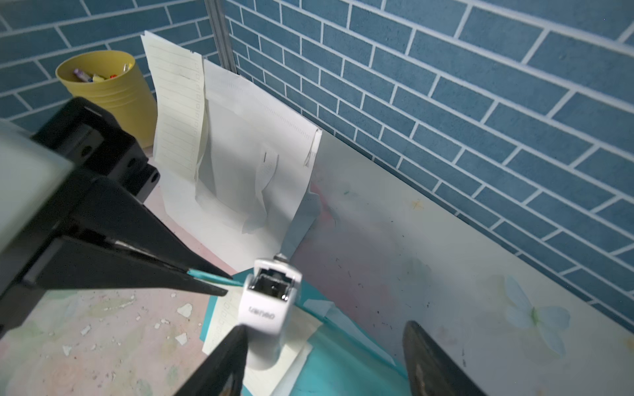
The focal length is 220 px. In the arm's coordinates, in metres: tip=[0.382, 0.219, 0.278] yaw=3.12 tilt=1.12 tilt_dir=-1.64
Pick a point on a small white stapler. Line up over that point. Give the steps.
Small white stapler: pixel (267, 334)
Going straight down, the gripper lands at: (300, 371)
Gap right in the picture ≈ -0.022 m
Gap up in the picture ≈ -0.001 m
Picture right, in the arm's axes = (cos(yaw), sin(yaw)) = (cos(3.12), sin(3.12)) = (-1.000, 0.022)
Picture up, in the arm's axes = (-sin(yaw), cos(yaw)) = (-0.022, -1.000)
Move = gap right × picture right + gap up × picture up = -0.022 × (-1.000, 0.022) + (-0.001) × (-0.022, -1.000) = (0.022, 0.001) m
Target = tip + move = (0.382, 0.219) + (0.022, 0.001) = (0.404, 0.220) m
Length of the move = √(0.022² + 0.001²) = 0.022 m
Lined up before the move (within 0.02 m)? 0.022 ≥ 0.02, so no
